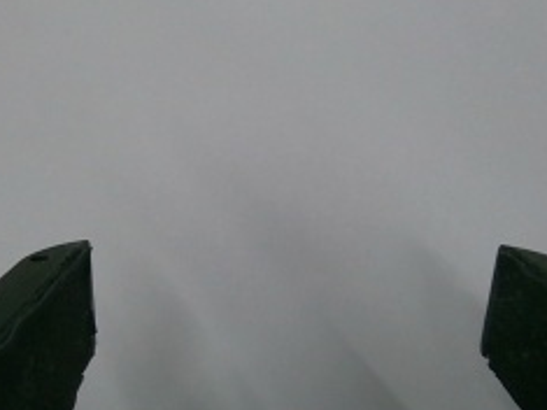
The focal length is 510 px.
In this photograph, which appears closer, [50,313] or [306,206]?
[50,313]

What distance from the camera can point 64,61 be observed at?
0.195 meters

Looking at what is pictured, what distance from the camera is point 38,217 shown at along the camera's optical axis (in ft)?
0.507

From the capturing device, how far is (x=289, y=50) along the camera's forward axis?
20.2cm

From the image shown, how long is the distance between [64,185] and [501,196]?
0.141 meters

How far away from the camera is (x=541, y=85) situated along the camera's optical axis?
0.197 m

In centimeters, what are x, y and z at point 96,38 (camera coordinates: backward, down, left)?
(-20.3, -6.7, 7.2)

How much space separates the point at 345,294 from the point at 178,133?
0.080 meters

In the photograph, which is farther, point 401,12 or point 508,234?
point 401,12

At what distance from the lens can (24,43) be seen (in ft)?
0.656

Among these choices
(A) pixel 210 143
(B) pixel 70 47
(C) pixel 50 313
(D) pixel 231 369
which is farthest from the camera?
(B) pixel 70 47

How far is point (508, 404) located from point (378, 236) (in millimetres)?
56

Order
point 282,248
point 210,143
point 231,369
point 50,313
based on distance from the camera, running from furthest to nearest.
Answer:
1. point 210,143
2. point 282,248
3. point 231,369
4. point 50,313

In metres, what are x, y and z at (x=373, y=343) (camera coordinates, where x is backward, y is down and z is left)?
(-0.136, 0.037, -0.027)

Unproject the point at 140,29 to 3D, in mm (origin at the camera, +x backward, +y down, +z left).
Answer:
(-207, -72, 54)

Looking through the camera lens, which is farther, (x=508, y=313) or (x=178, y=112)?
(x=178, y=112)

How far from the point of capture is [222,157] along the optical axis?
171mm

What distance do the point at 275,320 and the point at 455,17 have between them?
6.02 inches

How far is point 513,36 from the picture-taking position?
21.3 cm

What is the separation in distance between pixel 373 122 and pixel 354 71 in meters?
0.026

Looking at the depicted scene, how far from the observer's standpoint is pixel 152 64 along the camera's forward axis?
0.641ft

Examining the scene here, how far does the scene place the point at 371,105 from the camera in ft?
0.612

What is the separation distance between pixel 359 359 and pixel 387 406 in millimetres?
13
